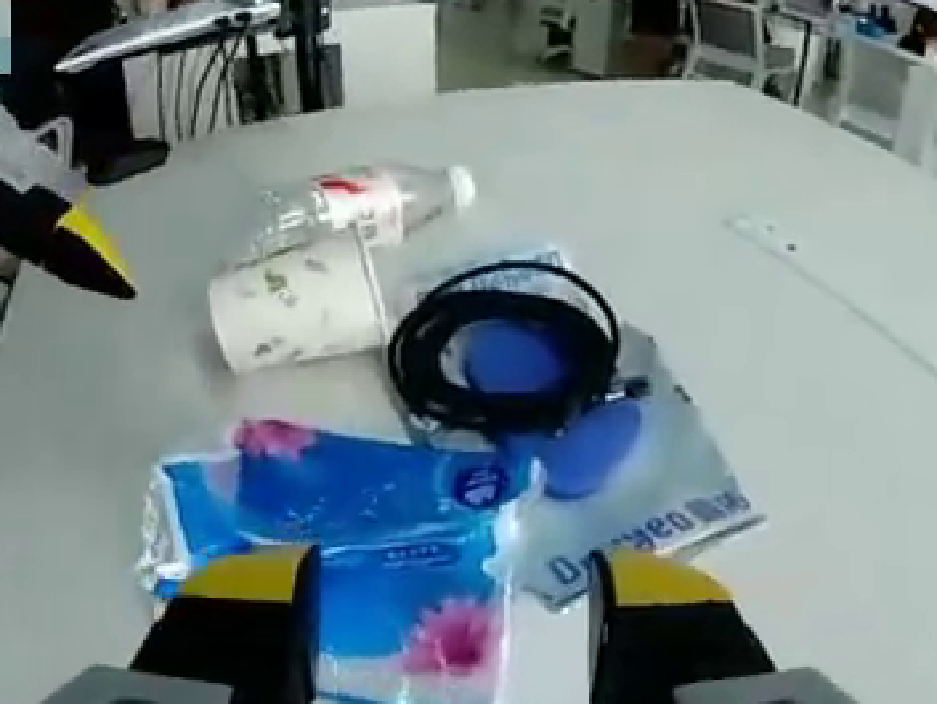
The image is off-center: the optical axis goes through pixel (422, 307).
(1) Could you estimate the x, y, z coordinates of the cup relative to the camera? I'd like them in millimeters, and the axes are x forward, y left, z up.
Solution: (257, 72, 4)
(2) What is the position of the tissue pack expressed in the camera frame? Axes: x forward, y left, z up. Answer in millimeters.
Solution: (167, 34, -78)
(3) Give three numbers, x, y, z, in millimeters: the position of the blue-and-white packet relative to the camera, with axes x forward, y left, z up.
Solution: (225, -86, -71)
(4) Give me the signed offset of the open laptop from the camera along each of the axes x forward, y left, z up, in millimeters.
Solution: (515, 277, 318)
